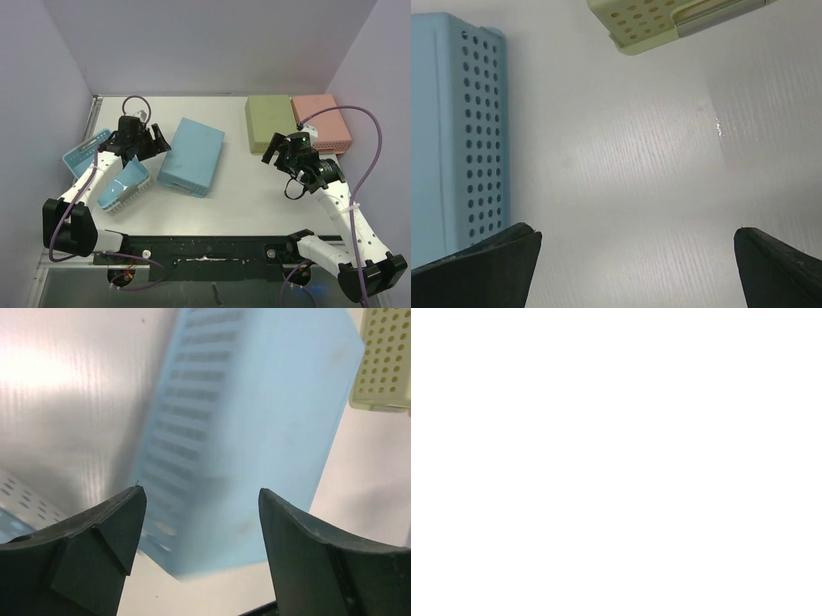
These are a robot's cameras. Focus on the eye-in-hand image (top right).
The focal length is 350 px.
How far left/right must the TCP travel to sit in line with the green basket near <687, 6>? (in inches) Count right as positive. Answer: 1.6
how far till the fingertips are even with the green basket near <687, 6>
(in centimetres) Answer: 22.3
